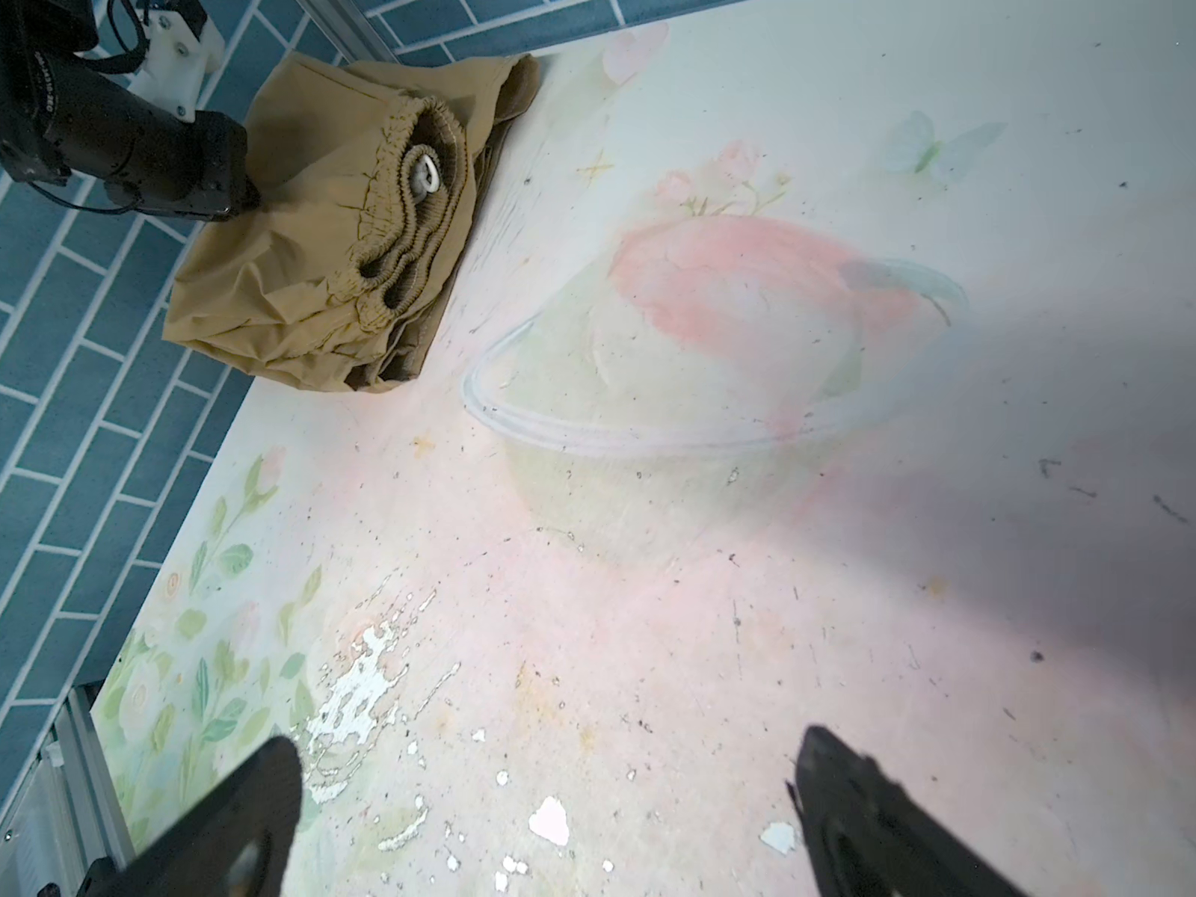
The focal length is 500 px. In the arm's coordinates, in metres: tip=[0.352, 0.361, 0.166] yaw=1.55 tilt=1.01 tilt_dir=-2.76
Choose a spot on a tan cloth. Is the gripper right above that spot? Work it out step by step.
Tan cloth: at (310, 288)
Going straight down, the gripper lands at: (725, 727)
Offset right in the picture ~ -0.239 m
Offset up in the picture ~ 0.275 m
Picture right, in the arm's axes = (cos(yaw), sin(yaw)) = (cos(1.55), sin(1.55)) = (0.021, 1.000)
Picture up, in the arm's axes = (-sin(yaw), cos(yaw)) = (-1.000, 0.021)
Move = offset right * picture right + offset up * picture up = -0.239 * (0.021, 1.000) + 0.275 * (-1.000, 0.021) = (-0.280, -0.233) m
New position = tip + move = (0.352, 0.361) + (-0.280, -0.233) = (0.072, 0.128) m
Length of the move = sqrt((-0.280)**2 + (-0.233)**2) = 0.364 m
Lined up (within 0.02 m)? 0.364 >= 0.02, so no
